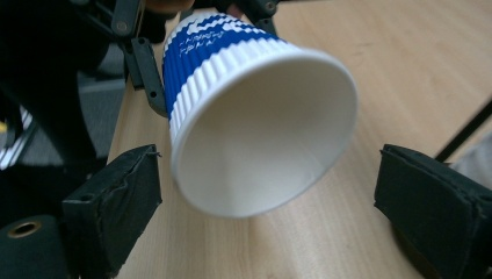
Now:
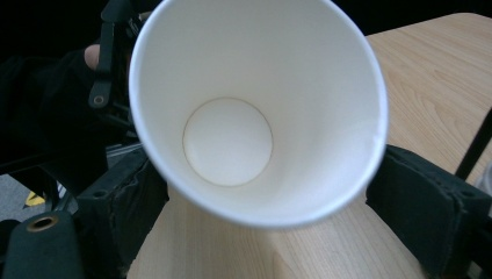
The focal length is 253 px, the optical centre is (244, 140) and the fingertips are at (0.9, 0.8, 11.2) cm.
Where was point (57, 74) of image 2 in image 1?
out of view
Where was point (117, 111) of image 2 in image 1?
[98, 11]
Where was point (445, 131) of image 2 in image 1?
[436, 104]
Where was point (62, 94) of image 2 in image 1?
out of view
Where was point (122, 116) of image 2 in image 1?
[104, 20]
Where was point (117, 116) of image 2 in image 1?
[98, 19]
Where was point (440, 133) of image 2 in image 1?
[431, 105]
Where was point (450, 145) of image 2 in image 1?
[438, 118]
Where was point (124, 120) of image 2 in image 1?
[106, 25]
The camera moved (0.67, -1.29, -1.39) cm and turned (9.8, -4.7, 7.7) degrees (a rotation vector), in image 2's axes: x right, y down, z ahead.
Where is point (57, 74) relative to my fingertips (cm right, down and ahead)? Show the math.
Match in image 1: out of view, so can't triangulate
Depth by eye ≈ 26.3 cm
Right of the camera ≈ -19.7 cm
Down from the camera ≈ -6.9 cm
From the fingertips = (right, down, depth) − fingertips = (-19.7, -6.9, 26.3) − (0.9, 0.8, 11.2) = (-20.6, -7.7, 15.1) cm
Would closing now pinch that exact spot? no
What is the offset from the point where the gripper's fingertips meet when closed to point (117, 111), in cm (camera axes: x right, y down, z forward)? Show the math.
Match in image 1: (98, 11)
Lens distortion: small
With the camera's turn undone = (98, 11) rotated by (-9.8, 4.7, -7.7) degrees = (121, 82)
Parallax in y = 82 − 111 = -29 px
Pixels from centre = 82 − 140 = -58 px
Depth = (focal length × move down − pixels from centre × move ahead) / parallax = (253 × (-1.29) − (-58) × (-1.39)) / (-29) = (-326.37 − 80.62) / (-29) = -406.99 / (-29) = 14.0 cm
Right of the camera = (x − centre x) × depth / focal length = (117 − 244) × 14.0 / 253 = -7.0 cm
Down from the camera = (y − centre y) × depth / focal length = (111 − 140) × 14.0 / 253 = -1.6 cm
From the fingertips = (right, down, depth) − fingertips = (-7.0, -1.6, 14.0) − (0.9, 0.8, 11.2) = (-7.9, -2.4, 2.8) cm
Would closing now pinch that exact spot? no
